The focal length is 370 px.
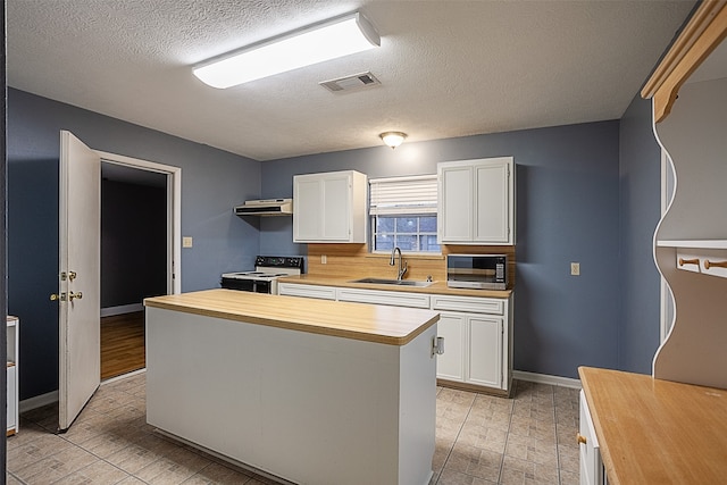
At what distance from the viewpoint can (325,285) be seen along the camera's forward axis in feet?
12.8

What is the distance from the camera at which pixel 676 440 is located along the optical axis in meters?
0.94

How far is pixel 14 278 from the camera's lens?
108 inches

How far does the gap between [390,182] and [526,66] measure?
2.12 m

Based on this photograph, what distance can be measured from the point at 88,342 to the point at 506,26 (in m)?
3.62

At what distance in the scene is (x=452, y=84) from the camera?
2.59m

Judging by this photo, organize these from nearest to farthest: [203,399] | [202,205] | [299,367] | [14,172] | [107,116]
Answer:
[299,367]
[203,399]
[14,172]
[107,116]
[202,205]

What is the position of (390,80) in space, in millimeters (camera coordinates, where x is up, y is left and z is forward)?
(1100, -181, 2518)

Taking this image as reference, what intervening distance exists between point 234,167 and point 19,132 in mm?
2157

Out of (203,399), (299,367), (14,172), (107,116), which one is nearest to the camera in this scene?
(299,367)

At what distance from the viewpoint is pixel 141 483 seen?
6.53 ft

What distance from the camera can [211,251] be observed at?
4.39 meters

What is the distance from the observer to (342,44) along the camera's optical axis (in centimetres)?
196

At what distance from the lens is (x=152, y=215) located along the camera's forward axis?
22.0 ft

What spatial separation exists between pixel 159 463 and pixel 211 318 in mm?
905

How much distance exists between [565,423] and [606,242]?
1604mm

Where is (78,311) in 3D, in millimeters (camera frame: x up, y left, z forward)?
(-511, 2100, 2744)

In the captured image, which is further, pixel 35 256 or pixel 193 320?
pixel 35 256

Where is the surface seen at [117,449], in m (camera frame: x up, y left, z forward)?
(-1.29, 1.53, 2.32)

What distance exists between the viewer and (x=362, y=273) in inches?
173

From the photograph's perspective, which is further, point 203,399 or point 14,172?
point 14,172

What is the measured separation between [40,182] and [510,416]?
4.03m

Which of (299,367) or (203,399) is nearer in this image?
(299,367)
